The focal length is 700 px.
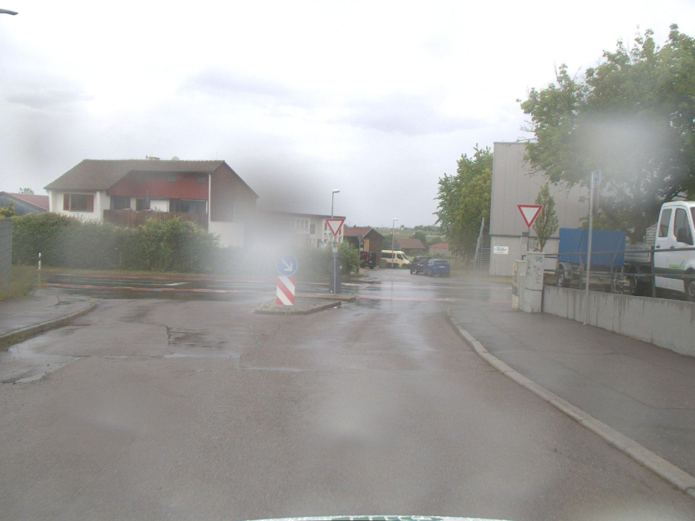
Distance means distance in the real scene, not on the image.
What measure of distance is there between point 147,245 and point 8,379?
4073 centimetres

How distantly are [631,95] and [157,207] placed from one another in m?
45.3

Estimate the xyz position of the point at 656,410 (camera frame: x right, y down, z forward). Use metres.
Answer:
(3.07, 1.42, 6.95)

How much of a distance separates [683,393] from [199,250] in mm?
42207

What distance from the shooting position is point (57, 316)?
1534cm

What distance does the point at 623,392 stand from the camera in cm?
787

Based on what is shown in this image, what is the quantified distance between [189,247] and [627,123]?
33.4 meters

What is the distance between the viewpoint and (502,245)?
59.2m

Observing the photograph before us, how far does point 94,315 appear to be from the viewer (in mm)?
16714

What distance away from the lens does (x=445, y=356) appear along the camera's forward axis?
11.3m

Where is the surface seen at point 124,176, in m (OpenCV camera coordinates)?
(-18.26, -6.51, 57.37)

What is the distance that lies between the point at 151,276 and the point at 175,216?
11099 mm

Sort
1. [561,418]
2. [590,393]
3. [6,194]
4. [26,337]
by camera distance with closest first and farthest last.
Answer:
[561,418] → [590,393] → [26,337] → [6,194]

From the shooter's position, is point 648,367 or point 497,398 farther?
point 648,367

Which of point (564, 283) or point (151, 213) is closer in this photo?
point (564, 283)

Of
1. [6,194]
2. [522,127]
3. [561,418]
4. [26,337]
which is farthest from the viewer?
[6,194]

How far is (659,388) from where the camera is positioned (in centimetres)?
801

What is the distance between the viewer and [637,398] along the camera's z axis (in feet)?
24.8

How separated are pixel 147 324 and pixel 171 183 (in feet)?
148

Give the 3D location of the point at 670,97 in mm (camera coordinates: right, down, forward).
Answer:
(9299, -4481, 20119)

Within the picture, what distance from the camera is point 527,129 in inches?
1001

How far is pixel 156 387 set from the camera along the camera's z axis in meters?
8.22

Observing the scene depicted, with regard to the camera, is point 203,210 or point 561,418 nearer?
point 561,418
